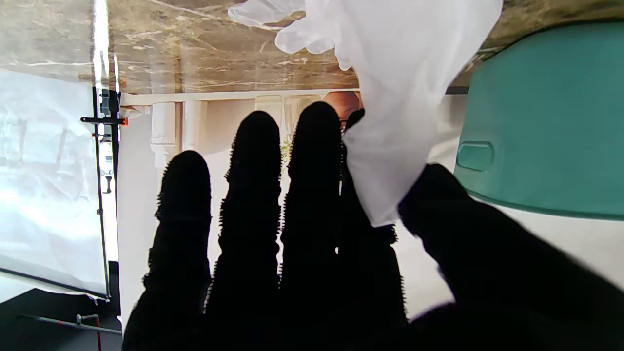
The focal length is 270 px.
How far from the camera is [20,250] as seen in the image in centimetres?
178.5

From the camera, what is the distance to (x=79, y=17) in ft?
0.728

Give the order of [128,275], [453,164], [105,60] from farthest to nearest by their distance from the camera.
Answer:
[128,275] → [453,164] → [105,60]

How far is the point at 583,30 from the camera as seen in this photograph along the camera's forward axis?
0.201 m

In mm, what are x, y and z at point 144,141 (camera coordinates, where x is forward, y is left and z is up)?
(795, 476, 98)

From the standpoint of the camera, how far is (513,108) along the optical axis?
0.229 metres

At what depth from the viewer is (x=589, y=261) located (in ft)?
1.645

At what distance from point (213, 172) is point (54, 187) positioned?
1.649m

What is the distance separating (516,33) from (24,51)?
531 millimetres

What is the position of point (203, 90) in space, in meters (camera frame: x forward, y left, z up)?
(0.567, 0.212, 0.179)

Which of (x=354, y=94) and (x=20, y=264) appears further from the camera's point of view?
(x=20, y=264)

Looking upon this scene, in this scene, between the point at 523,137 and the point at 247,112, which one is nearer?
the point at 523,137

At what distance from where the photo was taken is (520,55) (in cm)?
22.6

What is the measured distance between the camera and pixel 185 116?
0.737m

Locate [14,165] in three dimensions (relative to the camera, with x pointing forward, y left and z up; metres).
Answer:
(1.779, 1.970, 0.060)

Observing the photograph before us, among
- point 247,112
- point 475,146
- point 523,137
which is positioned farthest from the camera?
point 247,112

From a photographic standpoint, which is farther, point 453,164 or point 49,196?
point 49,196

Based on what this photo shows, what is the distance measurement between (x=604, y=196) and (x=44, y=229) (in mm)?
2441

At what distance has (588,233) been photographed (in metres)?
0.497

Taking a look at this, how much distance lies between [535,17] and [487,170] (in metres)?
0.127

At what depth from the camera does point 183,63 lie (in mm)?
358

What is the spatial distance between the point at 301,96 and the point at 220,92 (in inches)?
7.08

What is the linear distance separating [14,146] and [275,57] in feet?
7.932
